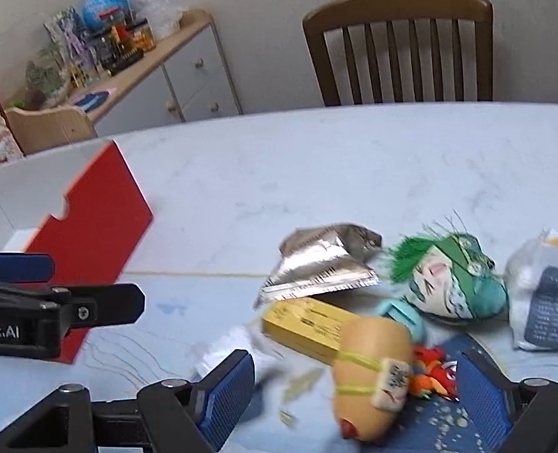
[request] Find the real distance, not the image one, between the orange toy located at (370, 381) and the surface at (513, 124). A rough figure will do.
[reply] Approx. 385mm
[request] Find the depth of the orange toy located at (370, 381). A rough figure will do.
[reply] Approx. 252mm
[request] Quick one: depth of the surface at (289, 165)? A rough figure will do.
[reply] Approx. 542mm
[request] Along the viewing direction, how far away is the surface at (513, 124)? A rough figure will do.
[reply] Approx. 490mm
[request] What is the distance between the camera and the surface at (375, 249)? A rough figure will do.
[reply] Approx. 388mm
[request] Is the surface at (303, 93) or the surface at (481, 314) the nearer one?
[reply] The surface at (481, 314)
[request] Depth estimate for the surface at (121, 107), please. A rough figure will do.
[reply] Approx. 906mm
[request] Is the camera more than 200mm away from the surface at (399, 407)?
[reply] Yes
